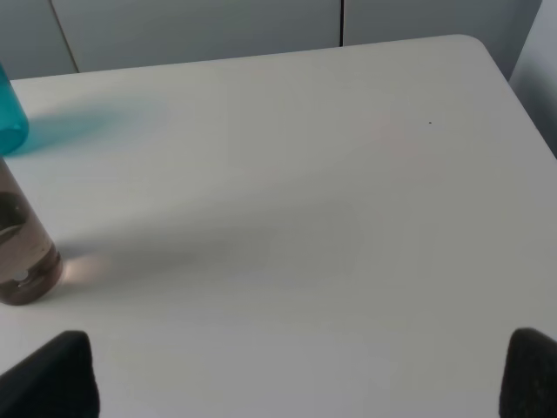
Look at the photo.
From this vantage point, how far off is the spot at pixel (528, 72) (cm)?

Somewhere near 75.5 cm.

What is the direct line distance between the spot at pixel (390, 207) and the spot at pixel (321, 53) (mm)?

roughly 264 mm

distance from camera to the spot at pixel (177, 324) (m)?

I'd say 0.413 m.

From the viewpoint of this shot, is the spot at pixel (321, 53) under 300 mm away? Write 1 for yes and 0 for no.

0

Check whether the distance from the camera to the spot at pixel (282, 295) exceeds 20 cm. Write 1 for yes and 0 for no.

1

